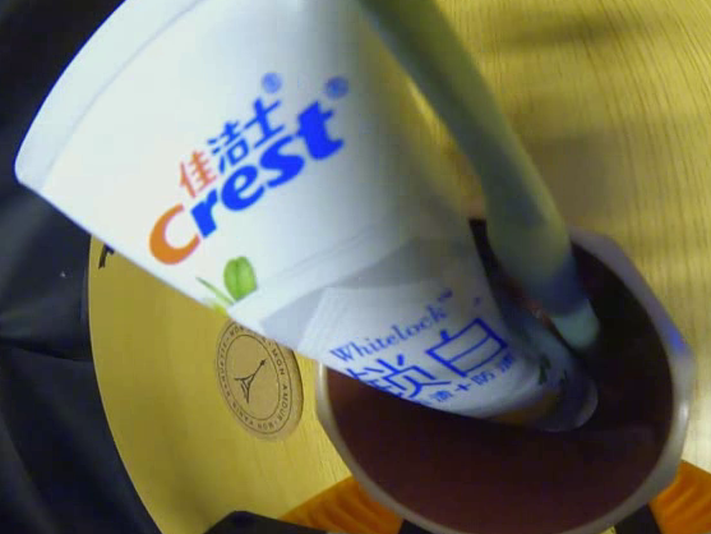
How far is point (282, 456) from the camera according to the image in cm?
24.7

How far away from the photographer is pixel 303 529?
3.04 inches

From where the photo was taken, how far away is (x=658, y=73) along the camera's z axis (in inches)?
4.89

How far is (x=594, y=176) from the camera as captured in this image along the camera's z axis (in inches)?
5.59

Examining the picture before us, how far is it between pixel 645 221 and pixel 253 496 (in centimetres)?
33.8

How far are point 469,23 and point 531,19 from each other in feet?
0.12

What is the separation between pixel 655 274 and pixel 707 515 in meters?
0.11

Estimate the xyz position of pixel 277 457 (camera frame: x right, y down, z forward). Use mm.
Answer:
(-65, 141, 250)

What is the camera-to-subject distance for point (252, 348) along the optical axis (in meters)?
0.26

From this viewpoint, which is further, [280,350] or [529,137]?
[280,350]

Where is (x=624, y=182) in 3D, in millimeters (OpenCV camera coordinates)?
(104, -40, 133)

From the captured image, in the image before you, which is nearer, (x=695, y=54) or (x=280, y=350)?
(x=695, y=54)

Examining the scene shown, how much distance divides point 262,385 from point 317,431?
0.05m

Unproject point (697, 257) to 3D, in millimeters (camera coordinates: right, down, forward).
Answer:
(124, -4, 113)

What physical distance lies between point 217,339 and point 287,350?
3.20 inches

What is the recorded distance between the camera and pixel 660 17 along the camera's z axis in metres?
0.12

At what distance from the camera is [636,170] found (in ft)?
0.43

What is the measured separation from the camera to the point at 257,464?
0.27 meters

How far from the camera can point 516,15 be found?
0.563 ft

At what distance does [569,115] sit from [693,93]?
0.192ft
